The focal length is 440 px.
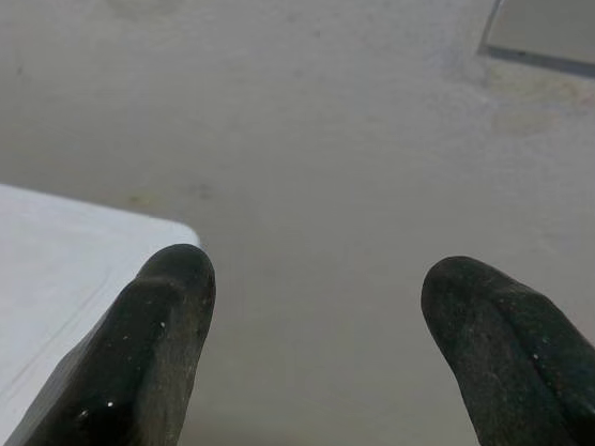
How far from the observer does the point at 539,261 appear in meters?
0.383

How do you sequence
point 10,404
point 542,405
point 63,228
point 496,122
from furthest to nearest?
1. point 496,122
2. point 63,228
3. point 10,404
4. point 542,405

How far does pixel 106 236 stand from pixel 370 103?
8.56 inches

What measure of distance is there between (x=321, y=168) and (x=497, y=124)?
139 millimetres

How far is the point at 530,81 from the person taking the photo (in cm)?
31.6

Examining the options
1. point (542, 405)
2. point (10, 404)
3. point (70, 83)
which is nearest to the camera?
point (542, 405)

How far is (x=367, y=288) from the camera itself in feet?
1.433

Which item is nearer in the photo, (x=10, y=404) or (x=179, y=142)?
(x=10, y=404)

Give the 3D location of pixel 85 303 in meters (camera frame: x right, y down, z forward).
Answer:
(-0.117, 0.044, 0.241)

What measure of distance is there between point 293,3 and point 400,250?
22.5 centimetres

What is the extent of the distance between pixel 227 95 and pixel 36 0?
0.167 meters

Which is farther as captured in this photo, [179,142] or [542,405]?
[179,142]

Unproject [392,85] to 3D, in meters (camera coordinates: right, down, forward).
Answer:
(0.071, -0.104, 0.336)

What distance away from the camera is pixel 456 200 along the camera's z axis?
37.1 centimetres

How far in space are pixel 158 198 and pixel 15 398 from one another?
0.266 meters

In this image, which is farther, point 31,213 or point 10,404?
point 31,213

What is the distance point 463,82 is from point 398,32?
0.195 ft

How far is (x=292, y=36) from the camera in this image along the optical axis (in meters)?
0.334

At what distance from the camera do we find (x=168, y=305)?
0.230 ft

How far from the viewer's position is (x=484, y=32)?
30.6 centimetres

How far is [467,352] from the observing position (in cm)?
8.5

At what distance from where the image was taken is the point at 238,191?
0.413m

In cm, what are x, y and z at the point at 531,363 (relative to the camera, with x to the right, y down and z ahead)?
(3.4, 2.0, 6.4)
